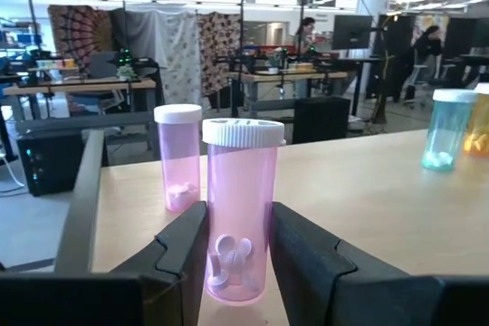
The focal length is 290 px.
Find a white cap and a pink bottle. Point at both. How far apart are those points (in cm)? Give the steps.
White cap: at (228, 132), depth ≈ 8.8 cm
Pink bottle: at (178, 117), depth ≈ 15.7 cm
Offset across the image ≈ 2.9 cm
Depth offset = 15.7 - 8.8 = 6.9 cm
Total distance = √(offset across the image² + depth offset²) = √(2.9² + 6.9²) = 7.5 cm
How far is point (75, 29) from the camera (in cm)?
345.0
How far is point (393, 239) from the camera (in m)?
0.156
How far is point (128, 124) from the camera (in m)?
2.741
